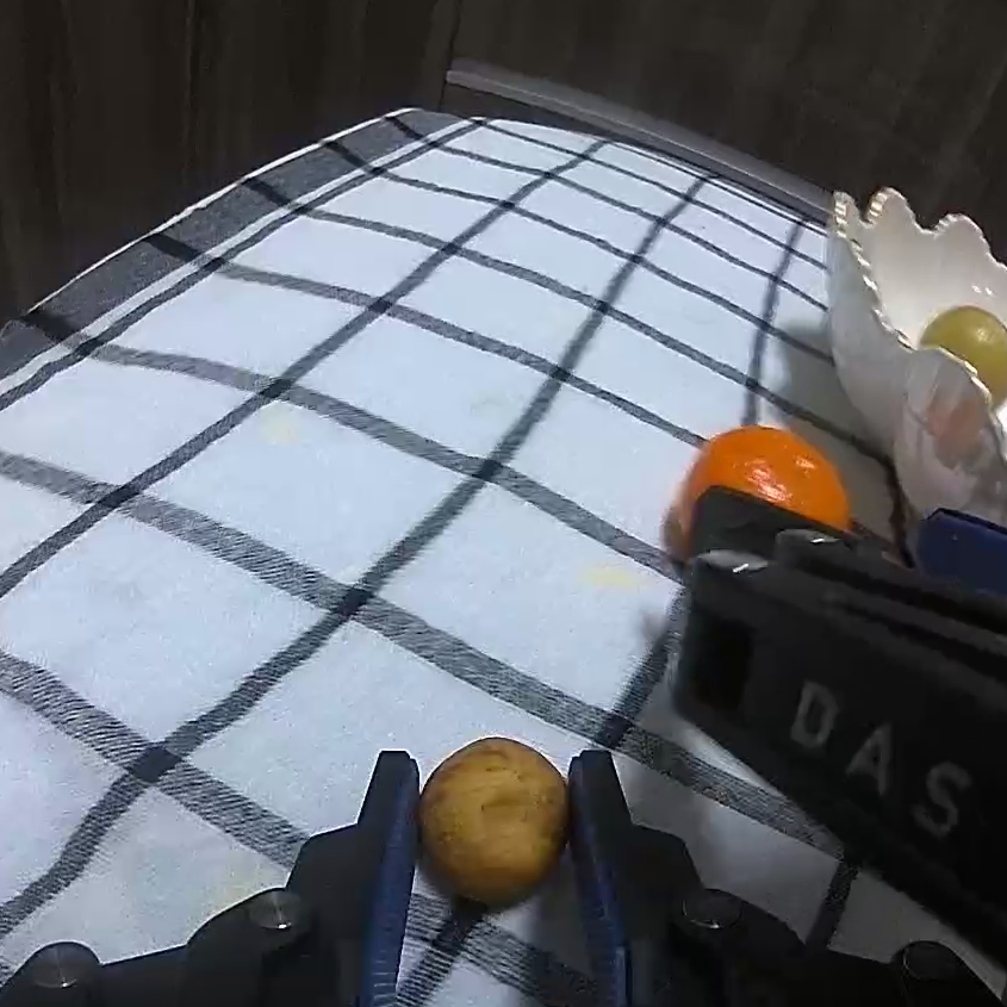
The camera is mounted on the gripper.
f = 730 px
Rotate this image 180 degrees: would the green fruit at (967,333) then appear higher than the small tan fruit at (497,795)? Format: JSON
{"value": "no"}

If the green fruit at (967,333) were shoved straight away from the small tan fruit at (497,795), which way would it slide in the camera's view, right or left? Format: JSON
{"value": "right"}

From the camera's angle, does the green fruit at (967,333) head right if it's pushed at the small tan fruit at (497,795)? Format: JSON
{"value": "no"}

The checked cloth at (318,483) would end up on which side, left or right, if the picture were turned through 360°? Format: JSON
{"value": "left"}

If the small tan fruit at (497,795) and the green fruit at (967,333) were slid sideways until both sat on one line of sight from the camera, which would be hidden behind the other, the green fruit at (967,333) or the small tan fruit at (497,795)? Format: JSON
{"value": "the green fruit"}

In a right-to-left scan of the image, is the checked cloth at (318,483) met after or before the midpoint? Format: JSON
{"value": "after"}

